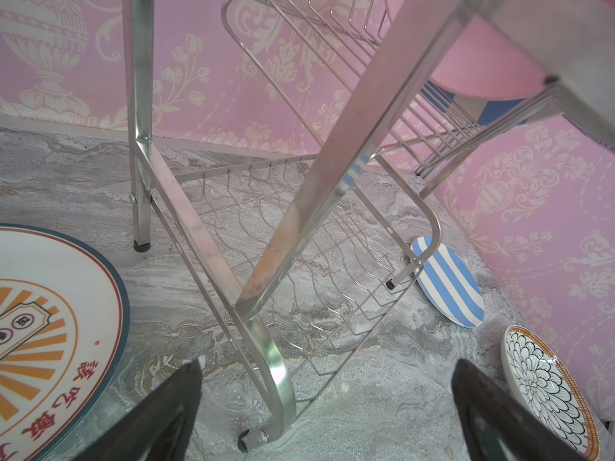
Estimate the camera's range to the dish rack at [312, 191]. (in m) No need to be exact. Leave out the unit.
Answer: 0.09
Please compute the straight-line distance between the surface at [469, 439] and the dish rack at [312, 191]. (in m) No need to be exact. Leave out the unit.
Answer: 0.09
What is the true 3D distance from the surface at [557, 330] to the flat sunburst plate at [20, 339], in m? No need to be exact. Leave out the unit.
Answer: 0.95
camera distance: the flat sunburst plate at [20, 339] less than the surface at [469, 439]? Yes or no?
Answer: No
How much greater is the camera distance to the surface at [557, 330] than to the surface at [417, 421], in m? No need to be exact. Leave out the unit.
Answer: 0.27
